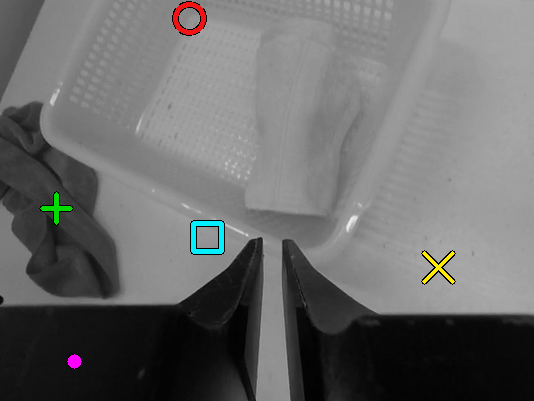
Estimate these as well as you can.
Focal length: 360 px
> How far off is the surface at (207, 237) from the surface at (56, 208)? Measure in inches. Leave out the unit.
7.8
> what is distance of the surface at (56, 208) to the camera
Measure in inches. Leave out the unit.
17.4
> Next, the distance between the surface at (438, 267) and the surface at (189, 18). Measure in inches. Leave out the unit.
16.7
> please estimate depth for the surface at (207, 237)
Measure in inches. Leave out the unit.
16.3
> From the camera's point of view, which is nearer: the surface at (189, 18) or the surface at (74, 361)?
surface at (74, 361)
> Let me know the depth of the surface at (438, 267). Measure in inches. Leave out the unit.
13.3
